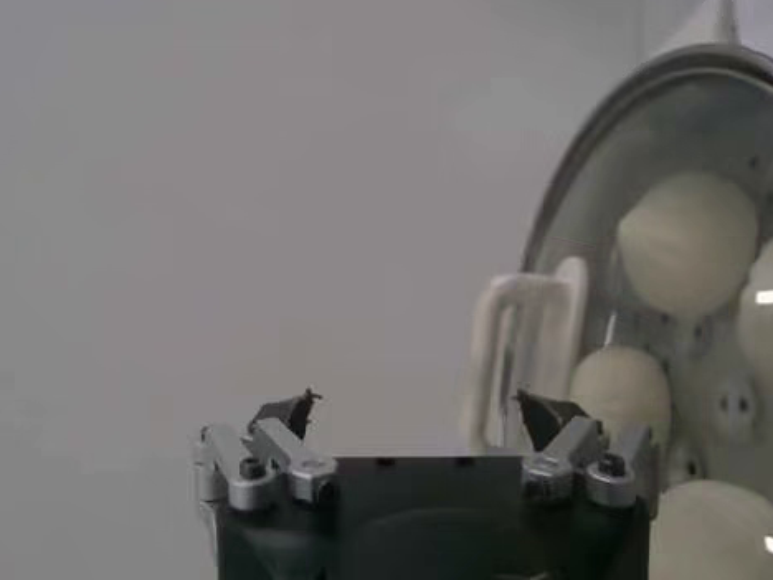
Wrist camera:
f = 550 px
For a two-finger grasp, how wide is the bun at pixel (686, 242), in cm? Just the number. 6.9
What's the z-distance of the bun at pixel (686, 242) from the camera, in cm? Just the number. 26.4
